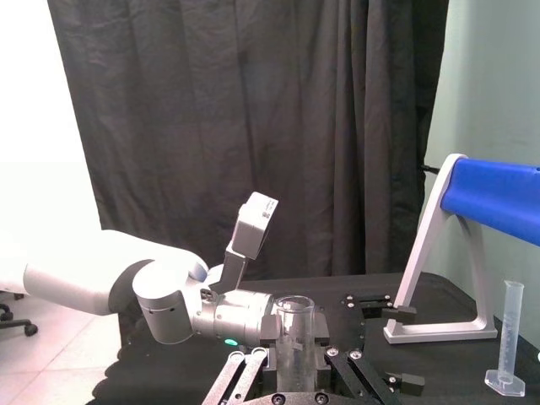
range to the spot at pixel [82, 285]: 37.3 cm
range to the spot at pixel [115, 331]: 172.1 cm
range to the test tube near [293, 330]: 14.9 cm
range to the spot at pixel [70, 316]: 188.6 cm
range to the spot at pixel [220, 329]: 34.0 cm
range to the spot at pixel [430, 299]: 61.4 cm
